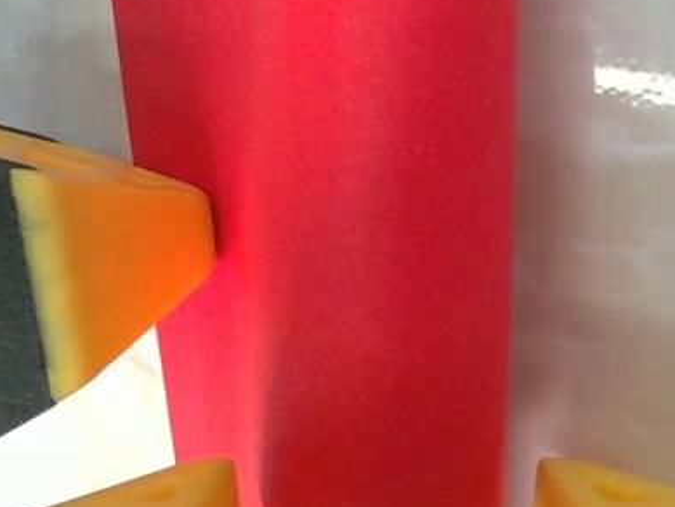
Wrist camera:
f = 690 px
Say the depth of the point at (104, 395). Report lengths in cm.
~16.8 cm
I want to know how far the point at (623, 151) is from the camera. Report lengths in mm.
~84 mm
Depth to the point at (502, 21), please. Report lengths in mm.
~80 mm
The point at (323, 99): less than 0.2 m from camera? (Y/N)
Y
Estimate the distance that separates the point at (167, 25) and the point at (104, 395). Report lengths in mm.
~90 mm
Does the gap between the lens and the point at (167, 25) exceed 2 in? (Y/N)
Y
